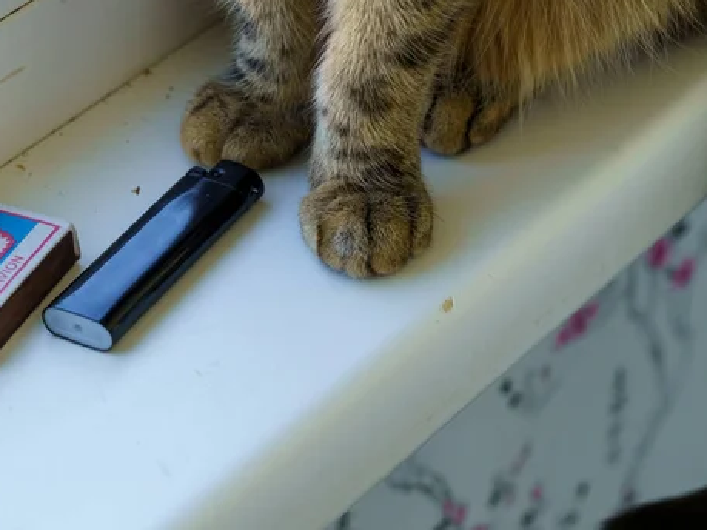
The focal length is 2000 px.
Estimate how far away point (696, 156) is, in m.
0.533
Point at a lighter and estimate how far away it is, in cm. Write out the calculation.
Location: (153, 254)
Opposite edges: (59, 336), (248, 168)
Size in the image = √((248 - 59)² + (336 - 168)²) = 253 px
Real size ≈ 6.2 cm
Depth = focal length · real size / size in the image = 2000 · 6.2 / 253 = 49.0 cm
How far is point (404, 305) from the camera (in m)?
0.485
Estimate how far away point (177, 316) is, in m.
0.487
